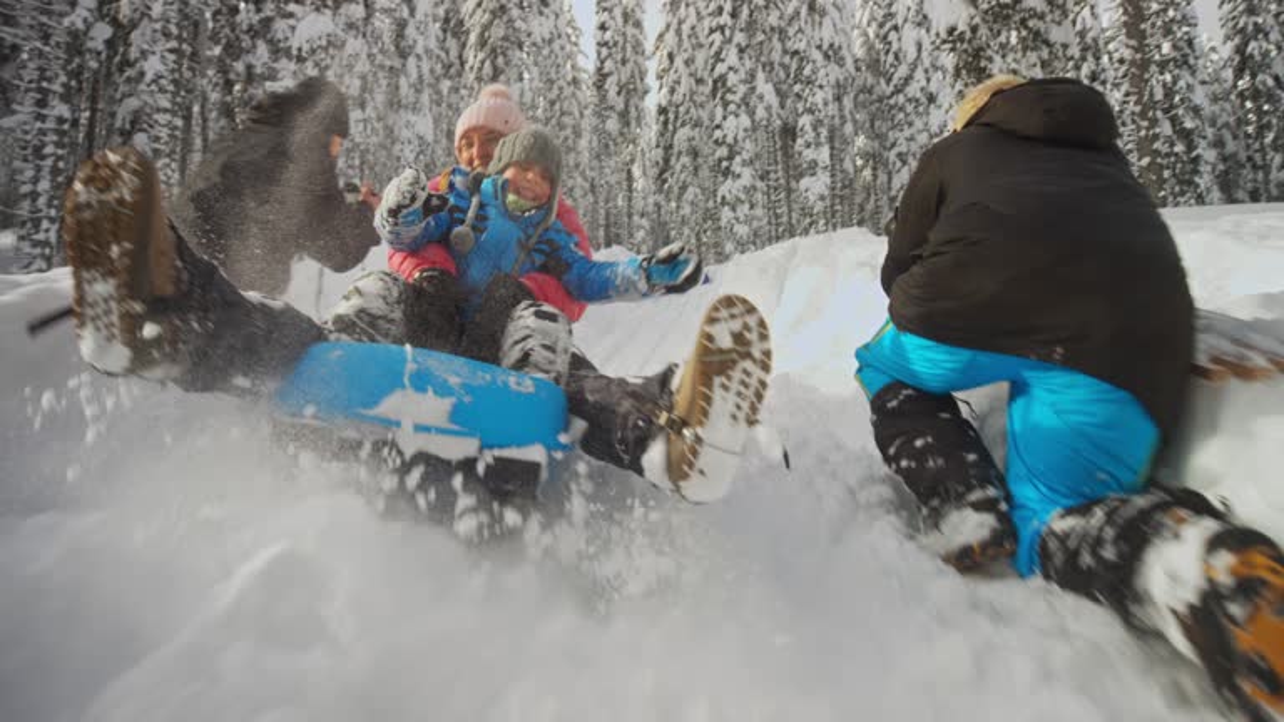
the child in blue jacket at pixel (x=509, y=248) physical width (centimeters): 98
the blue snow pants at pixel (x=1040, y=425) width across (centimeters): 40
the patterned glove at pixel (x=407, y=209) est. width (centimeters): 14
